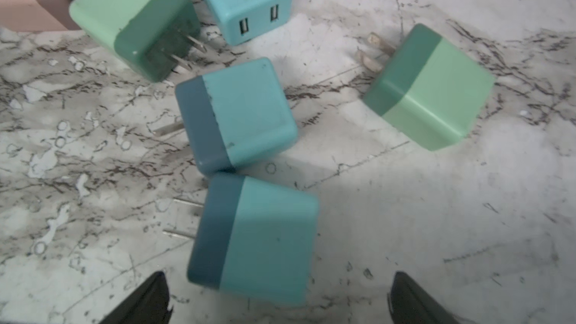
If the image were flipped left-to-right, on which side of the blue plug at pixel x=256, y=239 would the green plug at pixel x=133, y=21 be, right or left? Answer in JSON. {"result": "right"}
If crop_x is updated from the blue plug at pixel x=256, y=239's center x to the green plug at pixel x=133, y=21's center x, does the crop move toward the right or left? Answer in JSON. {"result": "left"}
